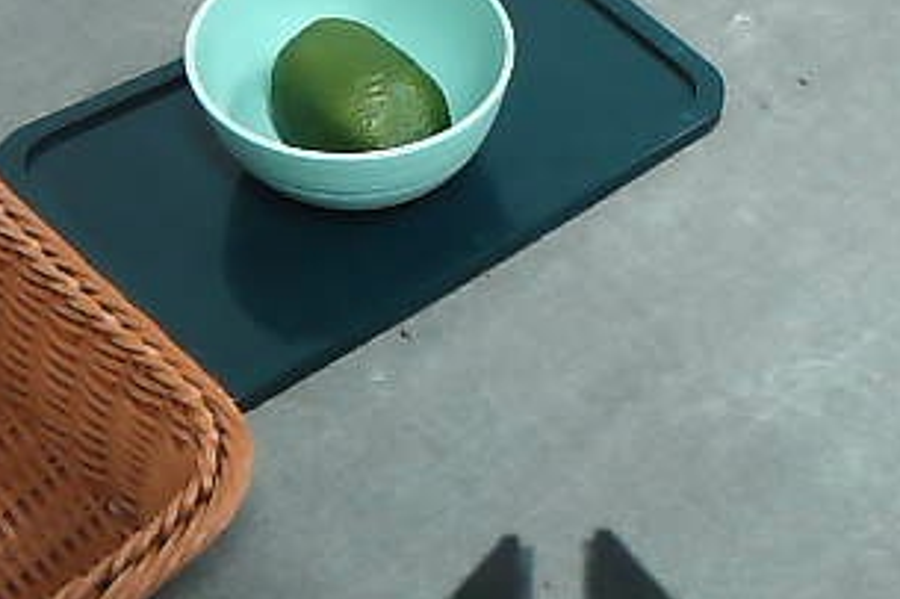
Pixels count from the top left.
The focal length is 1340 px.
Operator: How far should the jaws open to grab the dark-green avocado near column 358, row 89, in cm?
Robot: Around 6.4 cm, I'd say.
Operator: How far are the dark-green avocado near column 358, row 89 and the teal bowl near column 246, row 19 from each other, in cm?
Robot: I get 5.8 cm.
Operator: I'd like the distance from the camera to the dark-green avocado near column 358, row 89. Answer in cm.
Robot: Depth: 48.7 cm.
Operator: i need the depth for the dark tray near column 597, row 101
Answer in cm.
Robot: Looks like 55.6 cm.
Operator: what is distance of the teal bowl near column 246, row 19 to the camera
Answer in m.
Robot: It's roughly 0.509 m from the lens.
